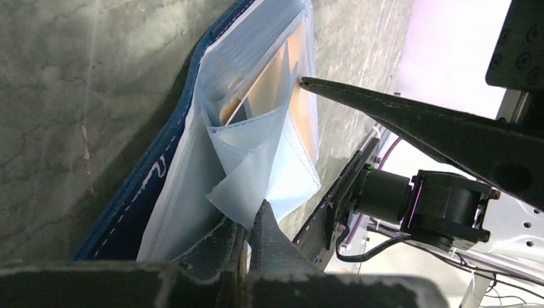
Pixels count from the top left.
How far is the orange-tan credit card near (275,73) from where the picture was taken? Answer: From the lens, the orange-tan credit card near (275,73) is about 0.134 meters away.
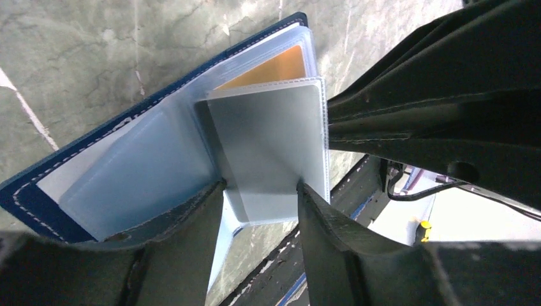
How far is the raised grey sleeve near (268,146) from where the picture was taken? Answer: From the lens, the raised grey sleeve near (268,146) is about 0.137 meters away.
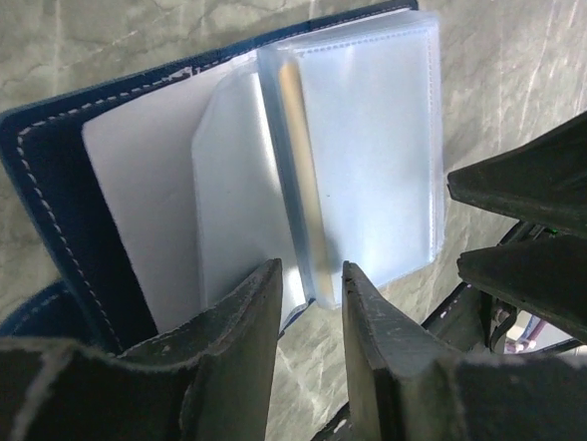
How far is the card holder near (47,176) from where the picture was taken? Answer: From the lens, the card holder near (47,176) is about 0.102 meters away.
